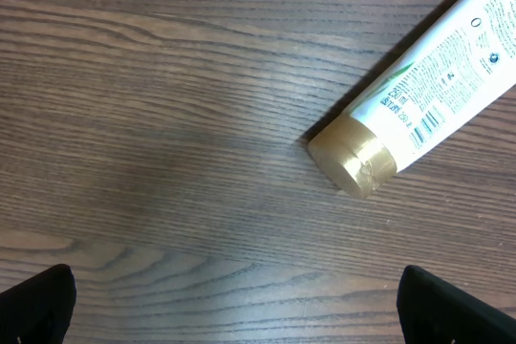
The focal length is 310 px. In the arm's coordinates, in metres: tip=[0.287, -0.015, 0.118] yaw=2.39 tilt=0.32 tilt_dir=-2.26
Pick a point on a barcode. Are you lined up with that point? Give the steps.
Barcode: pixel (426, 128)
Where the gripper would land: (234, 195)
Offset right in the image ~ 0.106 m
Offset up in the image ~ 0.049 m
Image right, in the arm's axes = (cos(yaw), sin(yaw)) = (cos(2.39), sin(2.39)) = (-0.731, 0.683)
Image up, in the arm's axes = (-sin(yaw), cos(yaw)) = (-0.683, -0.731)
Move = offset right * image right + offset up * image up = 0.106 * (-0.731, 0.683) + 0.049 * (-0.683, -0.731) = (-0.111, 0.037) m
Target = tip + move = (0.287, -0.015) + (-0.111, 0.037) = (0.176, 0.022) m
Distance to move = sqrt((-0.111)**2 + 0.037**2) = 0.117 m
Lined up (within 0.02 m)? 0.117 >= 0.02, so no
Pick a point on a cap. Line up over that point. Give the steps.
Cap: pixel (352, 157)
Where the gripper would land: (234, 195)
Offset right in the image ~ 0.064 m
Offset up in the image ~ 0.033 m
Image right, in the arm's axes = (cos(yaw), sin(yaw)) = (cos(2.39), sin(2.39)) = (-0.731, 0.683)
Image up, in the arm's axes = (-sin(yaw), cos(yaw)) = (-0.683, -0.731)
Move = offset right * image right + offset up * image up = 0.064 * (-0.731, 0.683) + 0.033 * (-0.683, -0.731) = (-0.069, 0.020) m
Target = tip + move = (0.287, -0.015) + (-0.069, 0.020) = (0.218, 0.005) m
Distance to move = sqrt((-0.069)**2 + 0.020**2) = 0.072 m
Already lined up (within 0.02 m)? 0.072 >= 0.02, so no
